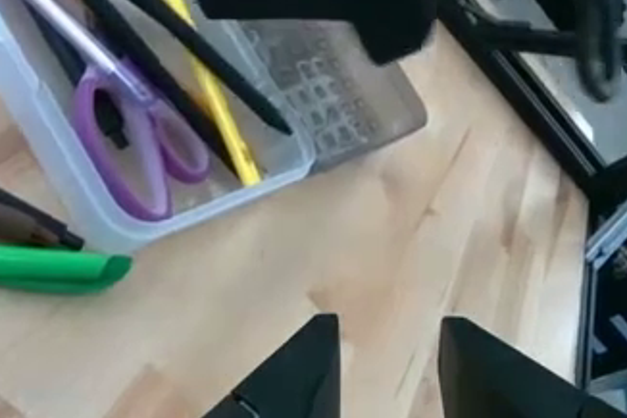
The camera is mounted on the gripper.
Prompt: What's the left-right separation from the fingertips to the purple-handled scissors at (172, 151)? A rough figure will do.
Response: 9 centimeters left

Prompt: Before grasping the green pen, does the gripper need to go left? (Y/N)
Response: Y

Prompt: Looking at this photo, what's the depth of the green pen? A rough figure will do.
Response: 24 centimeters

